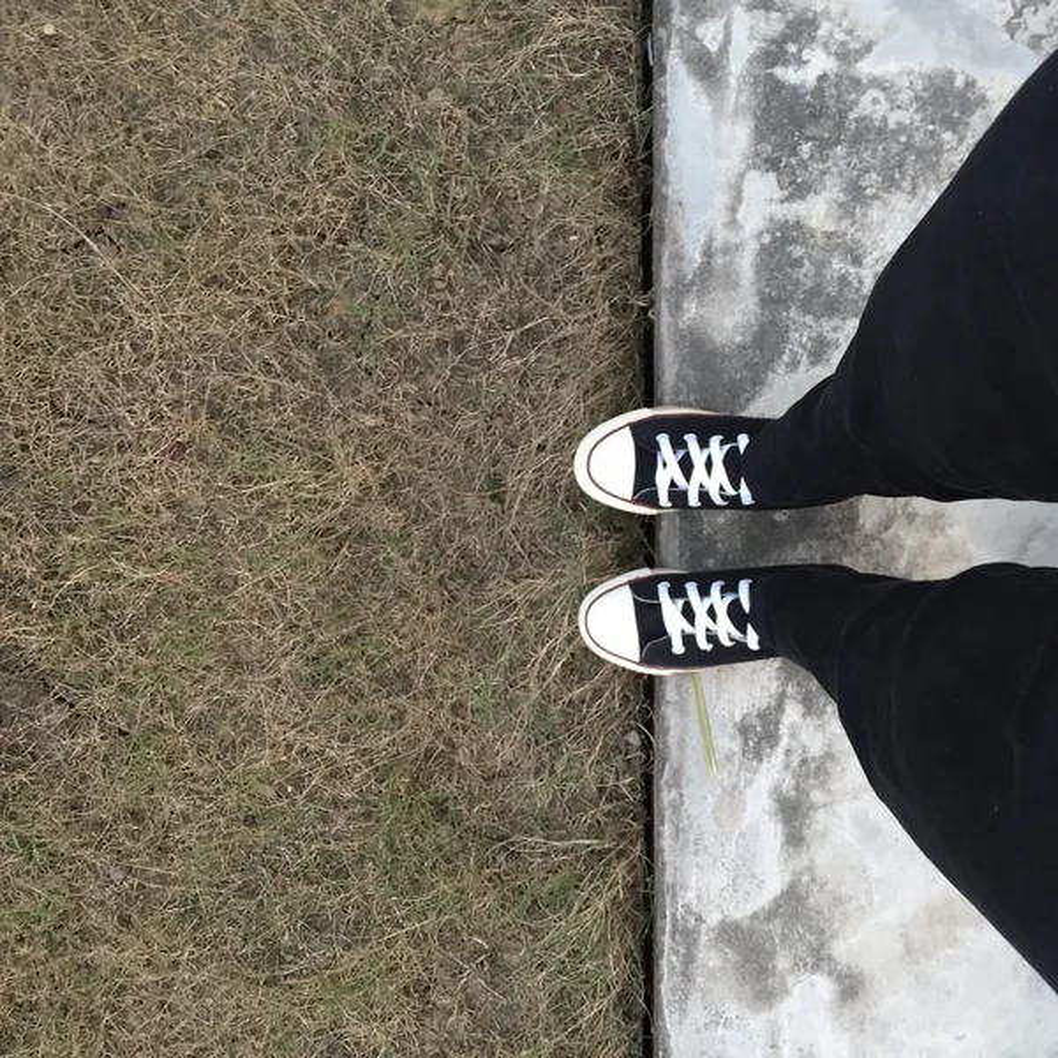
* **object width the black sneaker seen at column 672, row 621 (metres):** 0.1
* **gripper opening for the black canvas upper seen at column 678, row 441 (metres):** 0.1
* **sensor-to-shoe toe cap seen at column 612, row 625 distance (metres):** 1.4
